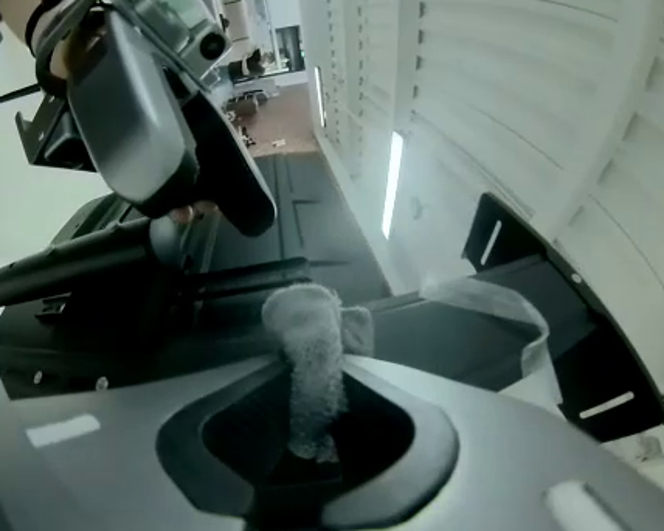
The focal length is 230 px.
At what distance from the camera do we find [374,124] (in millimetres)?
2913

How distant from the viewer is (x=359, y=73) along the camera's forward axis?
281.4cm

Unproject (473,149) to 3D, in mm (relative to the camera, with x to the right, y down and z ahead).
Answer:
(1033, -796, 1422)

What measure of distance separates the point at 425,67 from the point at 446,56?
0.984ft

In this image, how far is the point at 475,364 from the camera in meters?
0.12

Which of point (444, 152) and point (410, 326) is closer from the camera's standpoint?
point (410, 326)

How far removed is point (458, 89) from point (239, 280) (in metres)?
1.97

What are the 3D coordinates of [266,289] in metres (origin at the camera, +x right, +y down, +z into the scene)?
(-0.068, 0.026, 0.239)

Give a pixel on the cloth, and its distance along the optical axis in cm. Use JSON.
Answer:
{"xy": [312, 360], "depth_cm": 9.7}

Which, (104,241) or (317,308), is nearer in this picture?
(317,308)

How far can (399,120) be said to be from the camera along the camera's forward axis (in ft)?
6.77

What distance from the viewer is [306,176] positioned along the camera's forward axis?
1.605 ft

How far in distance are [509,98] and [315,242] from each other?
152.6 centimetres

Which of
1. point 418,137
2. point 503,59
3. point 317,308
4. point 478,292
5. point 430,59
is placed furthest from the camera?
point 418,137

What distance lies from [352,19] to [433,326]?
3.88m

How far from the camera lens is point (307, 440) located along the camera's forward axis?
87 millimetres

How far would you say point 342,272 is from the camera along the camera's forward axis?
307 mm

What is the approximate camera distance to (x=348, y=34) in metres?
2.34
